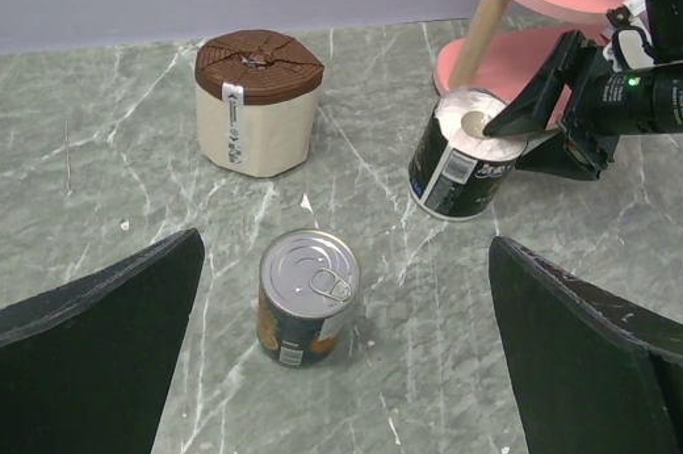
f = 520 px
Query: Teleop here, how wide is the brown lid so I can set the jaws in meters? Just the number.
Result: 0.121
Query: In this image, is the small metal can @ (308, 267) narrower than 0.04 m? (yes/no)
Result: no
